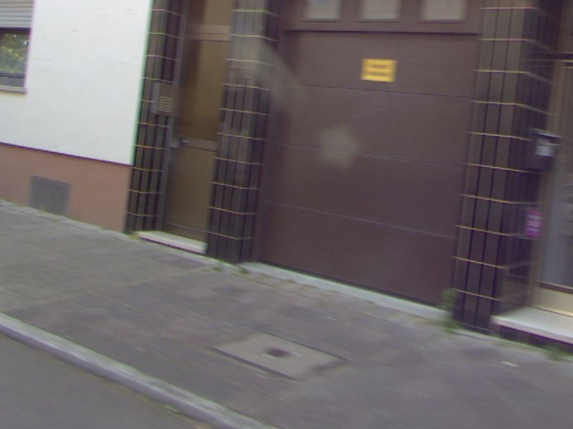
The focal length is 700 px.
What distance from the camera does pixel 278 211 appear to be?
7.33m

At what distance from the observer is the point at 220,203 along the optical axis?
7490mm

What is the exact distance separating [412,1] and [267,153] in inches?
85.7

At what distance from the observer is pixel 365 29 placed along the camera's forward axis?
6542mm

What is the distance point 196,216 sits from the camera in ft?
26.7

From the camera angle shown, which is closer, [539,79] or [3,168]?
[539,79]

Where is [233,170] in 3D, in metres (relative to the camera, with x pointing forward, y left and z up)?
(7.35, 0.51, 0.44)

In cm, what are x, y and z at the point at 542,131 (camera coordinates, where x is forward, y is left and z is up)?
(562, -217, 66)

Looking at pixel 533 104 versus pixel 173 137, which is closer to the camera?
pixel 533 104

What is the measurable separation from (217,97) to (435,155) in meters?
3.71

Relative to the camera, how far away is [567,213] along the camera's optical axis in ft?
21.7

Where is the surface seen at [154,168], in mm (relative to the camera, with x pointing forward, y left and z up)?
(8359, 1463, 513)

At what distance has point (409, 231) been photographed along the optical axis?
20.6 feet

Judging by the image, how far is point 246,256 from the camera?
7449 millimetres

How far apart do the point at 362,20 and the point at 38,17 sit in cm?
507

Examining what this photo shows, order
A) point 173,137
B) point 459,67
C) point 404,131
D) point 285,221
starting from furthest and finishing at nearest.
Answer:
point 173,137, point 285,221, point 404,131, point 459,67

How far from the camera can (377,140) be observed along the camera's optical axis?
21.3 ft

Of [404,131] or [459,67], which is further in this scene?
[404,131]

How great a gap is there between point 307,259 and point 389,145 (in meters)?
1.42

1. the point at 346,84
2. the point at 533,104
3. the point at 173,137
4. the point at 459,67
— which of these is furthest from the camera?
the point at 173,137

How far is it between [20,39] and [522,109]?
8011 mm

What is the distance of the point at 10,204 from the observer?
1022 centimetres

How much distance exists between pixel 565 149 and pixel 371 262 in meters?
2.14
